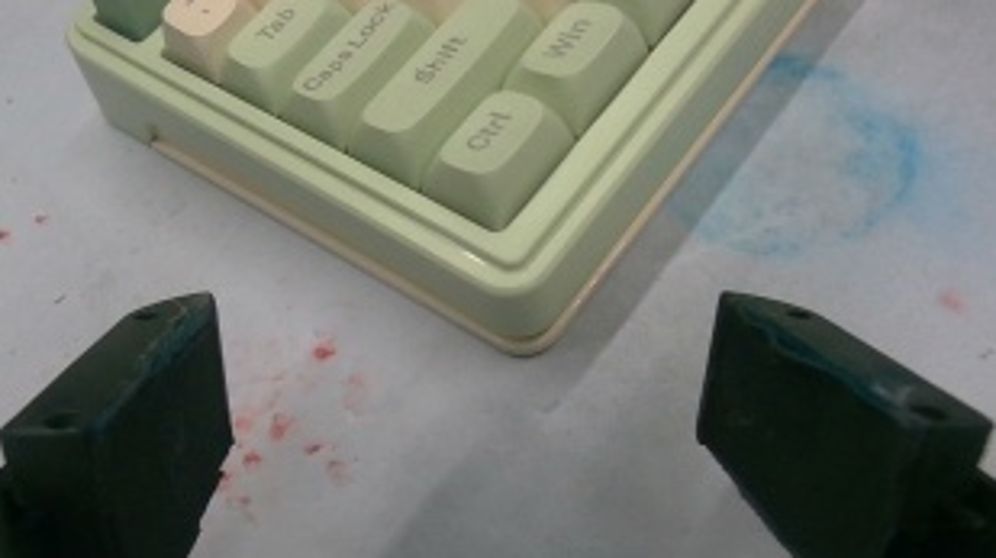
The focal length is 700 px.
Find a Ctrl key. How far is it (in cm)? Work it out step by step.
Location: (507, 146)
Edges: (459, 208), (540, 103)
Span in the image = √((540 - 459)² + (208 - 103)²) = 133 px
True span ≈ 2.2 cm
Distance from the camera = focal length × true span / span in the image = 700 × 2.2 / 133 = 11.6 cm
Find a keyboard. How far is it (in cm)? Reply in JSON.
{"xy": [465, 133], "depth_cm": 12.0}
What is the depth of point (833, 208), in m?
0.127
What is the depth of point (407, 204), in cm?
12.4
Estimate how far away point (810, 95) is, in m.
0.138
